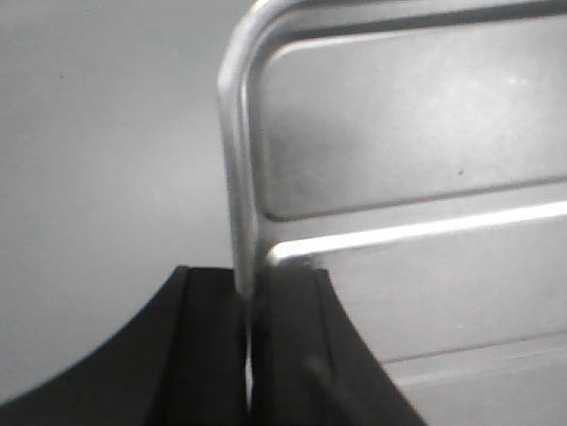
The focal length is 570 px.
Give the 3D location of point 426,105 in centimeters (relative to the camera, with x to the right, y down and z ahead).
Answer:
(3.4, -2.6, 13.8)

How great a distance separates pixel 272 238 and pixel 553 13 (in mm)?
86

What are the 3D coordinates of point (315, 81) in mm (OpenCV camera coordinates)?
(7, -30, 130)

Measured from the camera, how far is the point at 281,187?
0.439 ft

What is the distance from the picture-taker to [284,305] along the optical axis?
0.098 meters

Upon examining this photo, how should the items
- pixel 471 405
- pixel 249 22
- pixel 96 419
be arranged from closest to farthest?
1. pixel 96 419
2. pixel 249 22
3. pixel 471 405

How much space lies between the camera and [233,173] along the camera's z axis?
0.121 meters

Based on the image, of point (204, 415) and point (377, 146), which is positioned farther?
point (377, 146)

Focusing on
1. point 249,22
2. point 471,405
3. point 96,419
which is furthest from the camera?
point 471,405

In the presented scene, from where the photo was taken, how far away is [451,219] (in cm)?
14.6

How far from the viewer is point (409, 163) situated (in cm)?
14.1

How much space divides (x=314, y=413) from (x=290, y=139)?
2.68 inches

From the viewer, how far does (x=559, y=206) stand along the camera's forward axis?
15.3 centimetres

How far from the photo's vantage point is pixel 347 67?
131 millimetres

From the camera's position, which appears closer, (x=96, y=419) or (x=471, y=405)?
(x=96, y=419)

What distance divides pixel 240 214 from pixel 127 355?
0.045 meters

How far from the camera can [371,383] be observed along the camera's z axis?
0.263ft

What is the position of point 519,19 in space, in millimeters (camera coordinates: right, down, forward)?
(56, -46, 139)

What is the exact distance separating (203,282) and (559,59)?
0.103 m

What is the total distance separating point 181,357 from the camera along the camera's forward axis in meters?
0.086

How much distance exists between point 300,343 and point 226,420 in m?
0.018

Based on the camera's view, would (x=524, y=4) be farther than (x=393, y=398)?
Yes

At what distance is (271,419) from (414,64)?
0.300 ft
